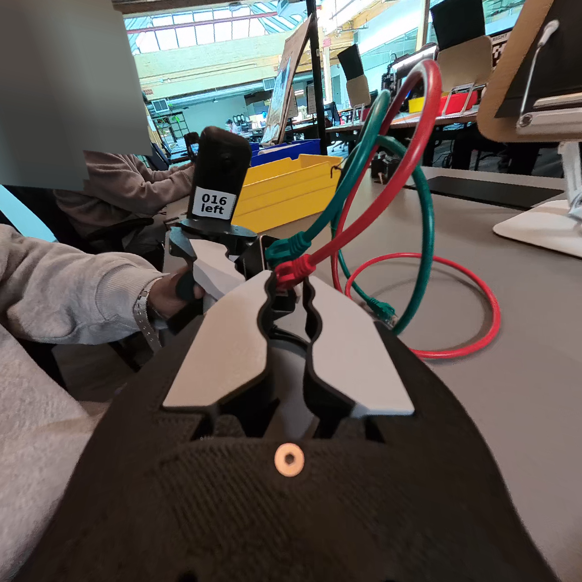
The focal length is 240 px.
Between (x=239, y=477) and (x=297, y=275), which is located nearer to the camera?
(x=239, y=477)

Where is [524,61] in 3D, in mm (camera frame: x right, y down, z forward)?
(263, -258, 275)

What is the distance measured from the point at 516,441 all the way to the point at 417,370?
15.0 centimetres

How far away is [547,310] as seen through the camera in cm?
23.2

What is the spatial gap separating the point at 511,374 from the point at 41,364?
0.54 meters

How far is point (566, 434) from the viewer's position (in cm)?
15.4

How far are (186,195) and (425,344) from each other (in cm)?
108.7

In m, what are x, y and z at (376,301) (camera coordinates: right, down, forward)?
(0.091, 0.011, 0.262)

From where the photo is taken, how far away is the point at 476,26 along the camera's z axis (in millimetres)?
1331

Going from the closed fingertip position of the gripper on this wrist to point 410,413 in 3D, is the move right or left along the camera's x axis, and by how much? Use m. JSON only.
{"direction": "right", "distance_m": 0.032}

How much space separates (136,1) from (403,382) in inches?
274.45

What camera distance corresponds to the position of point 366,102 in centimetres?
233.8

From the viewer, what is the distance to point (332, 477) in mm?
48

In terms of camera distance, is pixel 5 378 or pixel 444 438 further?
pixel 5 378

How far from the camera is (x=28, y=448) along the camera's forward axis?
17.9cm

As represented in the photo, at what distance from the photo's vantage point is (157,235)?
102.1 cm

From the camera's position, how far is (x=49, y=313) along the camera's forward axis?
29.8 cm

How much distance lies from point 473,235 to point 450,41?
6.330 feet

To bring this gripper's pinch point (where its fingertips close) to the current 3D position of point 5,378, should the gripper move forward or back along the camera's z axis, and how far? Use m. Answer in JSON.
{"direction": "forward", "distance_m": 0.078}

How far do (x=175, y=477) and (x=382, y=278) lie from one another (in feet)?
1.03

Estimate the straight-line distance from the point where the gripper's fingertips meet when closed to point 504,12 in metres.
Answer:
7.21

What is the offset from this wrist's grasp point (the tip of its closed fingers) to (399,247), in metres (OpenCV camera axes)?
(0.168, -0.060, 0.231)

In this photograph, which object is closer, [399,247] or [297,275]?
[297,275]

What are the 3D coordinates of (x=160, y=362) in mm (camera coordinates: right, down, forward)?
(-41, 22, 76)

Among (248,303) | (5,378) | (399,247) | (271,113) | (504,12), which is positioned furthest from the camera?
(504,12)

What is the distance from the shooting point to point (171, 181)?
97.5 centimetres

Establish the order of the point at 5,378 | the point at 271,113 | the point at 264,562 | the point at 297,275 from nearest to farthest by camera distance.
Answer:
the point at 264,562 < the point at 297,275 < the point at 5,378 < the point at 271,113
